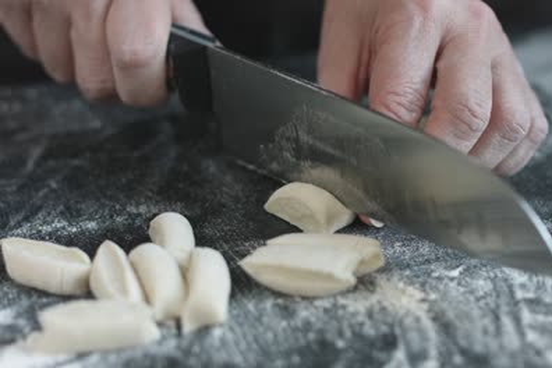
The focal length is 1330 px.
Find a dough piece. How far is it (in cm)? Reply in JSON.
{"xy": [92, 326], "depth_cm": 49.4}
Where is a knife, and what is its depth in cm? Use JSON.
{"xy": [357, 156], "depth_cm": 55.6}
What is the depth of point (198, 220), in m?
0.587
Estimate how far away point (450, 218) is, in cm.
53.0
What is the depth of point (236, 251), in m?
0.561
